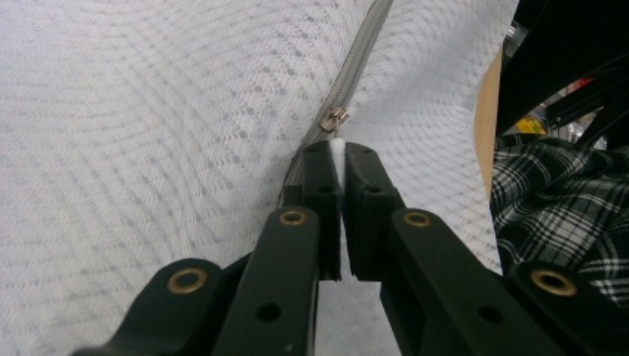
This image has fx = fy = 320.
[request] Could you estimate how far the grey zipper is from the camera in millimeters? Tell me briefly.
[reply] Depth: 145 millimetres.
